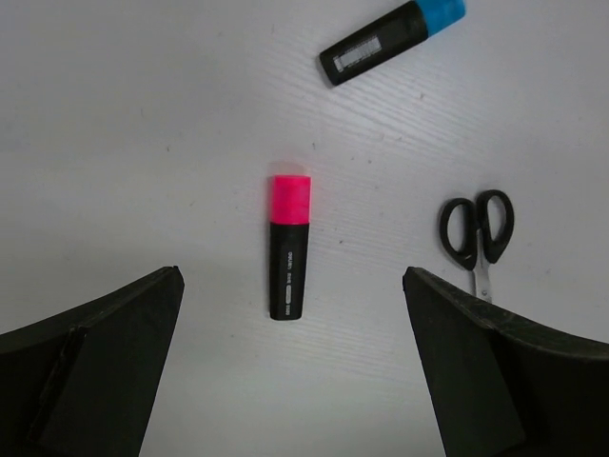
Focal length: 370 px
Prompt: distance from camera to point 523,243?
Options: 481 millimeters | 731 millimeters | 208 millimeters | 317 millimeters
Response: 317 millimeters

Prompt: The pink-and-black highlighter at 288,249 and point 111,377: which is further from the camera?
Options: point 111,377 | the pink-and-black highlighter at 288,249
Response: the pink-and-black highlighter at 288,249

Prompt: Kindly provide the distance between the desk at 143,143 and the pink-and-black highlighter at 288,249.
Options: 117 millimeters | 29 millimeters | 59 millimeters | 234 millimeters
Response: 117 millimeters

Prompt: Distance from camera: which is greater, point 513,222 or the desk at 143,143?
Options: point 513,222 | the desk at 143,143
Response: point 513,222

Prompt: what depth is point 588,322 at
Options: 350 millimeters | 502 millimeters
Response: 350 millimeters

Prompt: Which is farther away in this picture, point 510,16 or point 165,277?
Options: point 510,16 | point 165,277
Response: point 510,16

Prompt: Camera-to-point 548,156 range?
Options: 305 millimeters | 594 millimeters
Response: 305 millimeters

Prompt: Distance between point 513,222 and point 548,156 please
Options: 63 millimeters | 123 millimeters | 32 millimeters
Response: 63 millimeters

